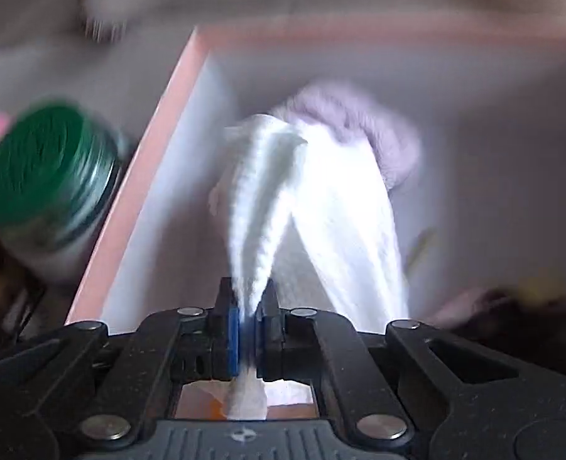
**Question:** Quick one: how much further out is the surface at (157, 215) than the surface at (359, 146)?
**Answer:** 33 millimeters

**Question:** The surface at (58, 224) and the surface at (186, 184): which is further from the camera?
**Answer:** the surface at (186, 184)

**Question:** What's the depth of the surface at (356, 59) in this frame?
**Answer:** 189 millimeters

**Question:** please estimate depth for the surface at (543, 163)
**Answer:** 195 millimeters

